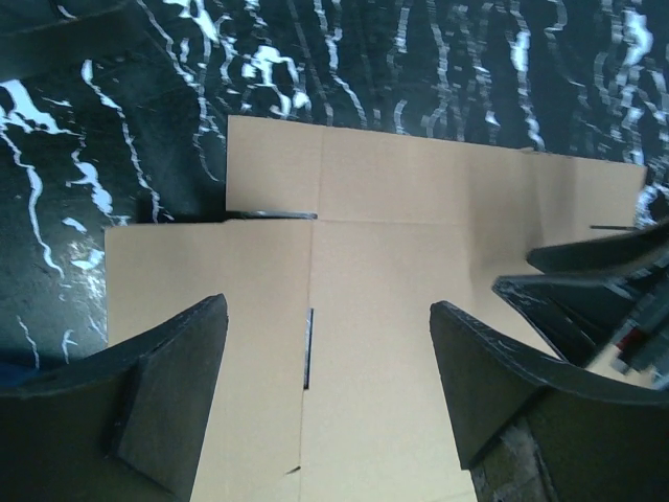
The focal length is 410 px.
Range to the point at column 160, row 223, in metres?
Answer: 0.234 m
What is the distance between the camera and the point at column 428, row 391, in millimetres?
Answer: 319 mm
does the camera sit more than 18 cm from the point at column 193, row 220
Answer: yes
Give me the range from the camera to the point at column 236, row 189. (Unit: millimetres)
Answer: 246 mm
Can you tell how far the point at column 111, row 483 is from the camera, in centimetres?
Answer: 7.1 cm
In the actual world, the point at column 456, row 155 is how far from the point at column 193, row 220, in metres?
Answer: 0.187 m
